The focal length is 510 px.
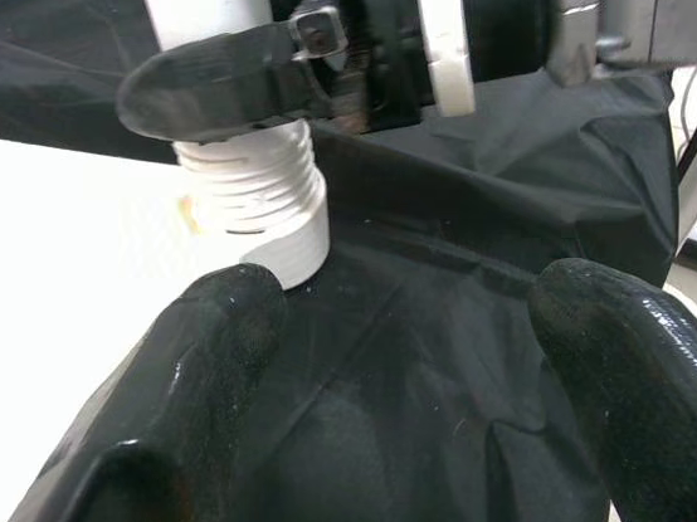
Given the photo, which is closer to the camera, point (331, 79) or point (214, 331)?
point (214, 331)

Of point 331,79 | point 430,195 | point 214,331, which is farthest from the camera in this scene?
point 430,195

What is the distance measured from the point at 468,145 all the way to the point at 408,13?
159mm

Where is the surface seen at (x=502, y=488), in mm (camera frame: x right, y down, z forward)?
(47, 70, 154)

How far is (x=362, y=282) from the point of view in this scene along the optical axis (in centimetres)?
21.7

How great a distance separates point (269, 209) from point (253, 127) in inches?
1.95

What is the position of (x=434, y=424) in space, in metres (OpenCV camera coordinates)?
(0.029, 0.055, 0.170)

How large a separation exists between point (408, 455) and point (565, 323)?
9.5 cm

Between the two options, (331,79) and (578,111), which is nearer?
(331,79)

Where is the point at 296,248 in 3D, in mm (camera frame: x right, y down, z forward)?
(-20, -5, 194)

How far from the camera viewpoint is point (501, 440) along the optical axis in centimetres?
16.5

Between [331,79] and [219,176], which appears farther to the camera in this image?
[219,176]

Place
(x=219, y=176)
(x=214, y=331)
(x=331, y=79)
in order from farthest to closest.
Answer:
1. (x=219, y=176)
2. (x=331, y=79)
3. (x=214, y=331)

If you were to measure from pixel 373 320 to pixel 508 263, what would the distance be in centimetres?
7.7

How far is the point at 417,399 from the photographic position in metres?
0.18

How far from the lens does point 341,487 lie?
15.8 centimetres

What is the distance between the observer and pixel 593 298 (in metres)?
0.08

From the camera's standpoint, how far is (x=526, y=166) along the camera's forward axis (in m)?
0.26

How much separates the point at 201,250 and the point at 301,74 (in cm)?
9.6

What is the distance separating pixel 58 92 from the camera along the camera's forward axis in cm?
27.4

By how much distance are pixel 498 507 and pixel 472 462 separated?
1.5 cm

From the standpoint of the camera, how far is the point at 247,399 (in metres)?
0.08

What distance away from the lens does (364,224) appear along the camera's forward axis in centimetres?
24.4
